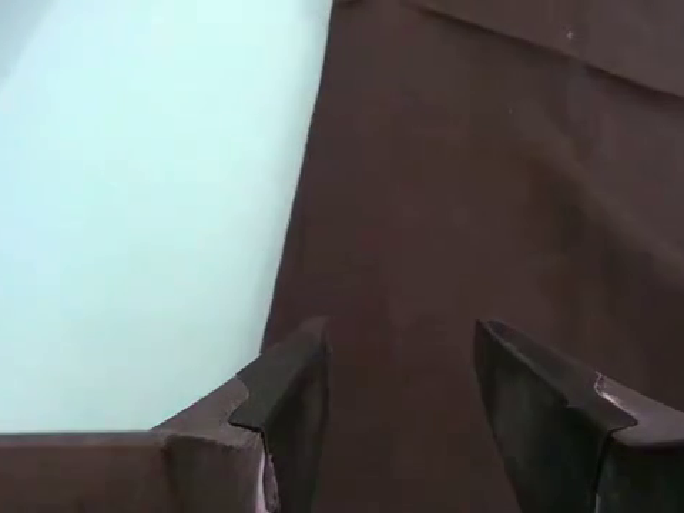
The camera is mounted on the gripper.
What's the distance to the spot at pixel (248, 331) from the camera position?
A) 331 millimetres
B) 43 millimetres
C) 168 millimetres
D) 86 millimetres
C
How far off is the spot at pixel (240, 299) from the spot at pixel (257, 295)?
6 millimetres
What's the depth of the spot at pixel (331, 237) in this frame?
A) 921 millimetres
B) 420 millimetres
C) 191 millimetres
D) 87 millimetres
C
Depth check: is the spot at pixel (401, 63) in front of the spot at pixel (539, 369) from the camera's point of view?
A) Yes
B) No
B
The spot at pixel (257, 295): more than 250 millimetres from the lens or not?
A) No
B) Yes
A
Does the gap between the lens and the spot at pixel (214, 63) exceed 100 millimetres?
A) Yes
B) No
A
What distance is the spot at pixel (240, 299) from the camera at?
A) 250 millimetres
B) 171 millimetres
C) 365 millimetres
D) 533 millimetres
B
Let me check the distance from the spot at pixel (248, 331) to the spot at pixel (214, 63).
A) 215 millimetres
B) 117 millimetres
B
